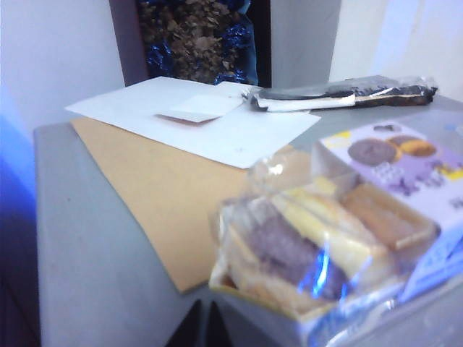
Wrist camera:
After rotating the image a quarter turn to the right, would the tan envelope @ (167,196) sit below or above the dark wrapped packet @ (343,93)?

above

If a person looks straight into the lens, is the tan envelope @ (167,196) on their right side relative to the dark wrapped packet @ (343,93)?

yes

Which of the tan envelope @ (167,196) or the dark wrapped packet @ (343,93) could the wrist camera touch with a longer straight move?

the dark wrapped packet

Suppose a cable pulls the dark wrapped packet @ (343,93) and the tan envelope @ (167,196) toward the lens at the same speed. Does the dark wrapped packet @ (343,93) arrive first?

no

